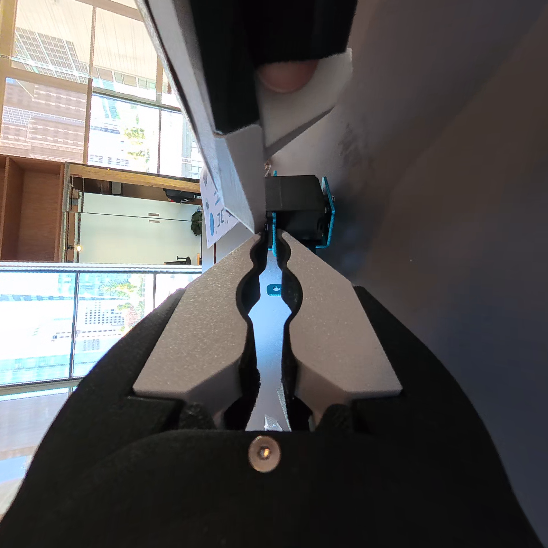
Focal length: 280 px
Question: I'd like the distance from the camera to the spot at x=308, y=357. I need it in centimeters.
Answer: 7.3

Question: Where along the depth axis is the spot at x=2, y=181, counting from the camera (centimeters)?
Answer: 257.9

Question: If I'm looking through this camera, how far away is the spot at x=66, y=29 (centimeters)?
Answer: 310.7

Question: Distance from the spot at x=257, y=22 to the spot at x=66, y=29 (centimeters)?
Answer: 478.6

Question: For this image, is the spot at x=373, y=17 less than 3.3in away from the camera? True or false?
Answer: False

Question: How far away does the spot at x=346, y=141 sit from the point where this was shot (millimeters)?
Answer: 162

